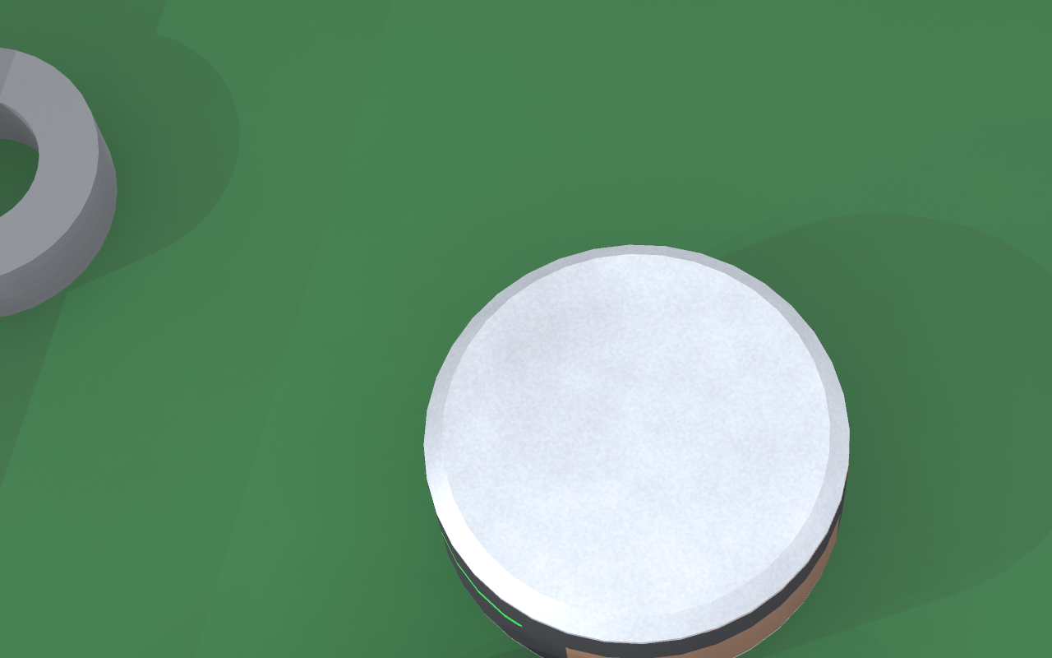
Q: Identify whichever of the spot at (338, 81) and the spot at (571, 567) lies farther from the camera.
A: the spot at (338, 81)
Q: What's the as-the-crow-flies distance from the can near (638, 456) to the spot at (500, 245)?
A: 8cm
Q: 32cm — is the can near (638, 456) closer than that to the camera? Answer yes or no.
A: no
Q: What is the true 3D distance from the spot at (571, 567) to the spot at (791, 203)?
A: 11cm
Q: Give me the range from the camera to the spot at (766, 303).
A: 52cm
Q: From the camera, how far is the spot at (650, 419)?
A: 51cm
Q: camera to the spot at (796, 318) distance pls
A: 52cm
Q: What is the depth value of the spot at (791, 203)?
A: 56cm
